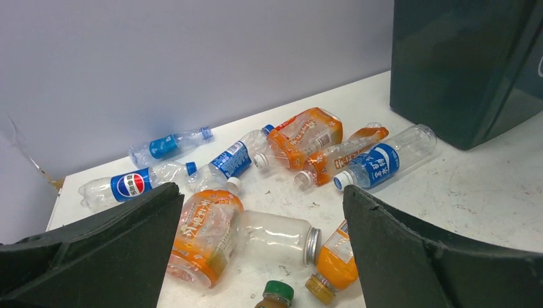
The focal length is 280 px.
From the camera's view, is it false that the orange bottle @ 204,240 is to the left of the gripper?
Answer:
No
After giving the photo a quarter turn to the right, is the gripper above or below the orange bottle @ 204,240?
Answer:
Below
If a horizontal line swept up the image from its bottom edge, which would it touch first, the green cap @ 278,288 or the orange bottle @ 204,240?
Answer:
The green cap
